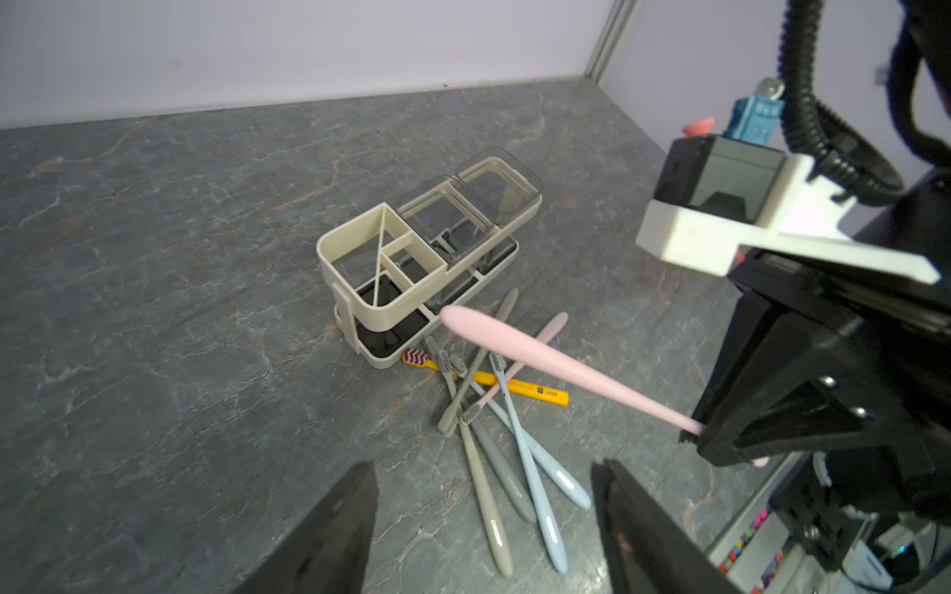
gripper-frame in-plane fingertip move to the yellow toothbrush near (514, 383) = 4 centimeters to the right and 15 centimeters down.
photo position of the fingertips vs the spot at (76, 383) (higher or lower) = Lower.
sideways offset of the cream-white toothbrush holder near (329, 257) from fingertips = 12 centimeters to the left.
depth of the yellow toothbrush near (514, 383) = 35 centimeters.
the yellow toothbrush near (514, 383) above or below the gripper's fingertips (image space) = Above.
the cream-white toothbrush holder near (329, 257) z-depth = 27 centimeters.
